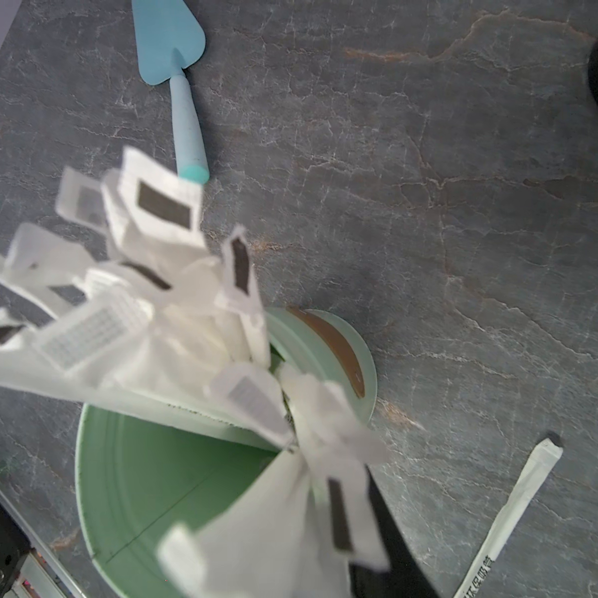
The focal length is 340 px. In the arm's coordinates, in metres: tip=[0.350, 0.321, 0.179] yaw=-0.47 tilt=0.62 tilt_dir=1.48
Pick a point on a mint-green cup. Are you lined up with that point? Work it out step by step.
Mint-green cup: at (132, 501)
Where the gripper would land if lowered straight down: (366, 389)
Offset right in the picture ≈ -0.089 m
Offset up in the picture ≈ -0.030 m
Picture right, in the arm's axes = (cos(yaw), sin(yaw)) = (cos(-0.47), sin(-0.47)) = (0.892, -0.453)
Picture up, in the arm's axes = (-sin(yaw), cos(yaw)) = (0.453, 0.892)
Move = offset right · picture right + offset up · picture up = -0.089 · (0.892, -0.453) + (-0.030) · (0.453, 0.892) = (-0.093, 0.014) m
Target = tip + move = (0.350, 0.321) + (-0.093, 0.014) = (0.257, 0.335) m
Length of the move = √((-0.093)² + 0.014²) = 0.094 m
Lined up (within 0.02 m)? 0.094 ≥ 0.02, so no
